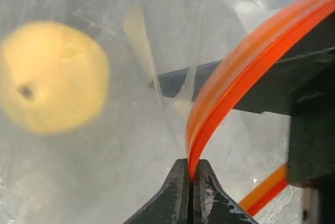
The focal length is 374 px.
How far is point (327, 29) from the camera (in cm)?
14.2
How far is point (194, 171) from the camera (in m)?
0.124
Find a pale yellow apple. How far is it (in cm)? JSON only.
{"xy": [50, 76], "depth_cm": 31.9}
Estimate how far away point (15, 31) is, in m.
0.308
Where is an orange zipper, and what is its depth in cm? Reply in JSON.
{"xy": [268, 32], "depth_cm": 12.9}
